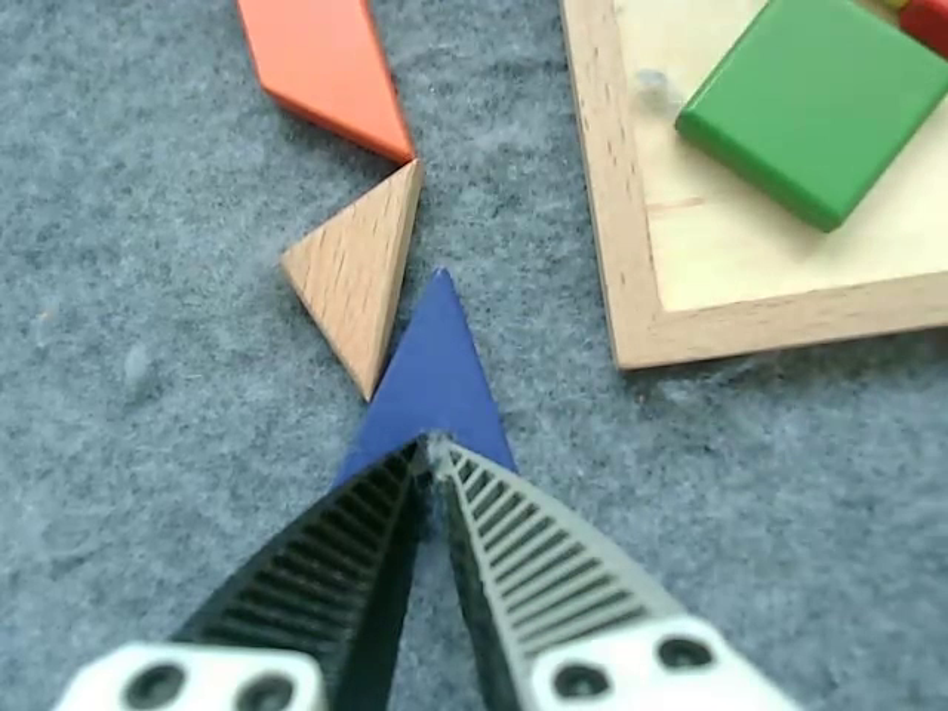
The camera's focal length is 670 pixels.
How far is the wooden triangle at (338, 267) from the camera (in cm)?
13.2
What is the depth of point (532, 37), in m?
0.138
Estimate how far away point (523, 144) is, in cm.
13.8
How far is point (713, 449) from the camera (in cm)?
12.9
